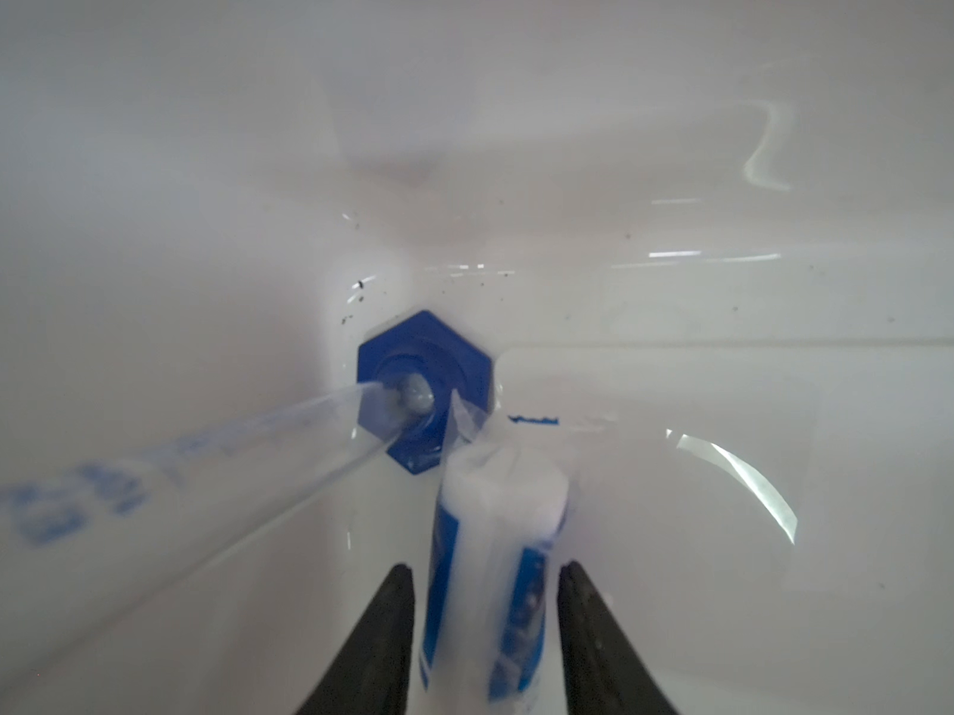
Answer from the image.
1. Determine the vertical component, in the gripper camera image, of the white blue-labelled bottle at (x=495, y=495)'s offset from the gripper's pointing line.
2.5 cm up
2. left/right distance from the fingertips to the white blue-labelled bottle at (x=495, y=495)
0.4 cm right
